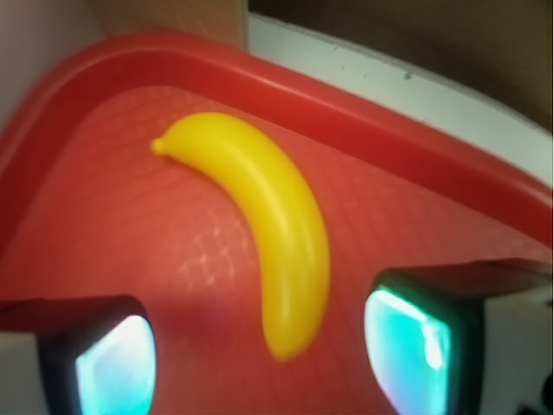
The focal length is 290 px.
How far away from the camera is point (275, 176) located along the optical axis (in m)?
0.10

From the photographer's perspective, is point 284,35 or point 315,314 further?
point 284,35

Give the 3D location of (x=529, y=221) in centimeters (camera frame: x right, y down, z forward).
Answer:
(11.3, 0.4, 11.1)

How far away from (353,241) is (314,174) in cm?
3.2

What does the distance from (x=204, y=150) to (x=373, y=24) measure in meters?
0.11

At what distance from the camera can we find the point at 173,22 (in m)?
0.12

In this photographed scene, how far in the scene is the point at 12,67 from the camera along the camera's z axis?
111 millimetres

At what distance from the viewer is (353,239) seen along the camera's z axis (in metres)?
0.12

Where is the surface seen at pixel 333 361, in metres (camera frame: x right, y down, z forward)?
(0.026, 0.056, 0.104)

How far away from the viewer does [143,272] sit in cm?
11.2

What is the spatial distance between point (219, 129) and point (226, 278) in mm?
56

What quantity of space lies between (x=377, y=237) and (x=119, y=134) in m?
0.12

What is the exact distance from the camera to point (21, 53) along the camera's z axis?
0.11 metres

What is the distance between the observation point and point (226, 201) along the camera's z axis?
0.387ft

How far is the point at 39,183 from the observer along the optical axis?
4.68 inches

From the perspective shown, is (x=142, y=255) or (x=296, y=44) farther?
(x=296, y=44)

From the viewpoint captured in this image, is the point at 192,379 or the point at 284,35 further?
the point at 284,35

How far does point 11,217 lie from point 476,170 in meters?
0.19

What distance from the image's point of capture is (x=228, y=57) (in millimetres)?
115

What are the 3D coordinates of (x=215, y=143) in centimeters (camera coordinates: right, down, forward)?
(-1.7, -2.4, 10.1)

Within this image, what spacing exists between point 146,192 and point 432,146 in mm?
116
